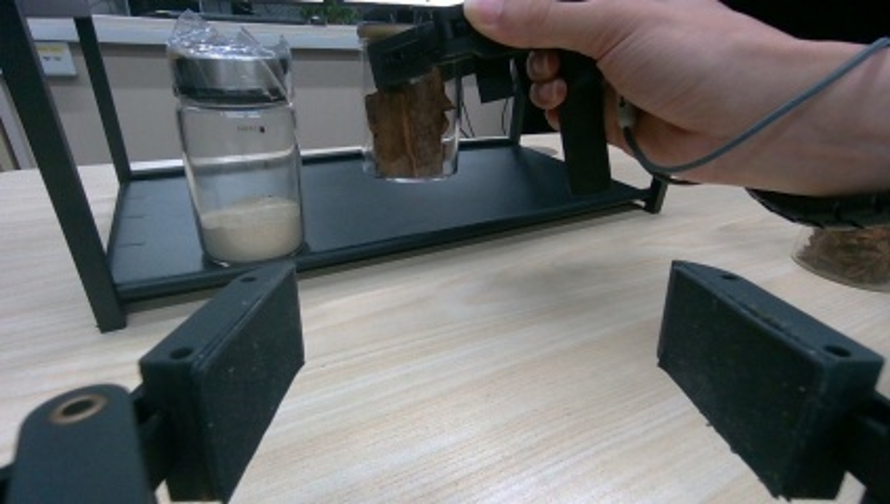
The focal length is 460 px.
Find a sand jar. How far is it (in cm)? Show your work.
Position in the image: (412, 110)
Endpoints: (365, 103), (459, 99)
Span in the image = sqrt((459 - 365)^2 + (103 - 99)^2) = 94 px
Actual span ≈ 5.8 cm
Depth = focal length * actual span / span in the image = 460 * 5.8 / 94 = 28.4 cm
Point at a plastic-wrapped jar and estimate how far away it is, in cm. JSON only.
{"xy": [844, 255], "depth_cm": 28.3}
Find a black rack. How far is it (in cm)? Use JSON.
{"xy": [372, 217], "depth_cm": 32.2}
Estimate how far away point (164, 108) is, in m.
1.403
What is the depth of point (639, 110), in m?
0.212
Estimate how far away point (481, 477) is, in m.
0.152
